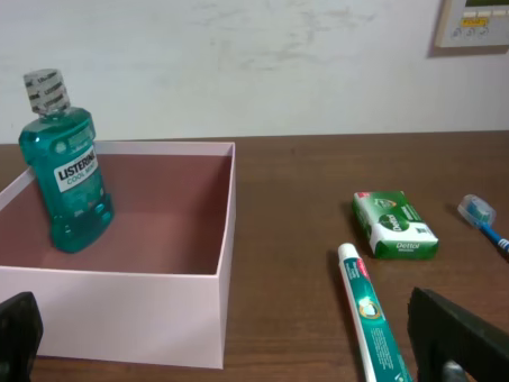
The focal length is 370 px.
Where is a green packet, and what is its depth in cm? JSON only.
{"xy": [401, 237], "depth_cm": 34.0}
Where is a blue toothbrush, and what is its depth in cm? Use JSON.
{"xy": [476, 211], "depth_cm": 38.9}
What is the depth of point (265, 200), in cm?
45.3
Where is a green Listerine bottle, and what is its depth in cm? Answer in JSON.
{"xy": [56, 136], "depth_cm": 31.5}
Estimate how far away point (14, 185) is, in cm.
31.9
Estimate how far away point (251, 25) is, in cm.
54.3
